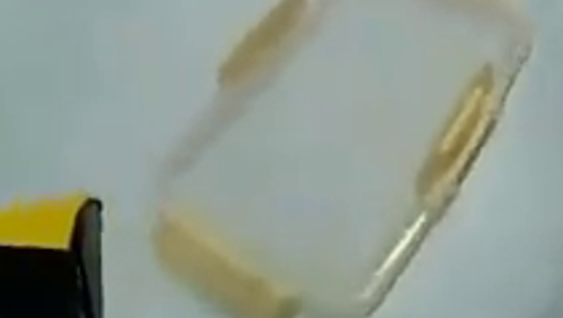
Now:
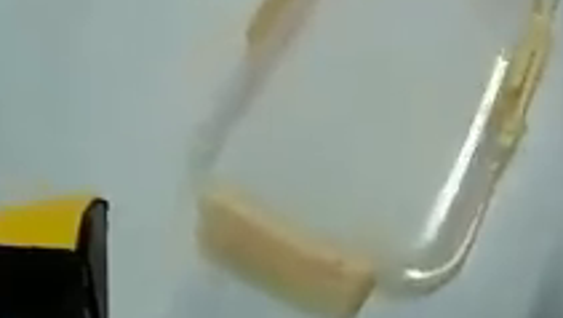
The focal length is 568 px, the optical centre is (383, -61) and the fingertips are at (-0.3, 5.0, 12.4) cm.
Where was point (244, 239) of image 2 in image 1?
[190, 255]
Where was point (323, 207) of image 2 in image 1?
[266, 235]
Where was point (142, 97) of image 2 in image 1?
[126, 118]
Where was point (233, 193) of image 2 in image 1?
[186, 214]
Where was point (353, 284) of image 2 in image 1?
[277, 307]
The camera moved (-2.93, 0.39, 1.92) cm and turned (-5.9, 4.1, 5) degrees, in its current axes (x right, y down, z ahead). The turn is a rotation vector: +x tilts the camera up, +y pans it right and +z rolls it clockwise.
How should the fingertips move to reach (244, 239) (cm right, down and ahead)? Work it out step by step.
Match in image 1: (190, 255)
Lens distortion: too large to triangulate
Depth by eye: about 17.2 cm
Right of the camera: about -4.8 cm
Down from the camera: about 10.3 cm
Offset = (right, down, depth) - fingertips = (-4.8, 10.3, 17.2) - (-0.3, 5.0, 12.4) = (-4.5, 5.3, 4.8) cm
Is that point where the fingertips would close? no
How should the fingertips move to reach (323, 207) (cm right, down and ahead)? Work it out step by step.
Match in image 1: (266, 235)
Lens distortion: too large to triangulate
Depth by eye: about 18.0 cm
Right of the camera: about -2.1 cm
Down from the camera: about 9.2 cm
Offset = (right, down, depth) - fingertips = (-2.1, 9.2, 18.0) - (-0.3, 5.0, 12.4) = (-1.8, 4.2, 5.6) cm
Is that point where the fingertips would close? no
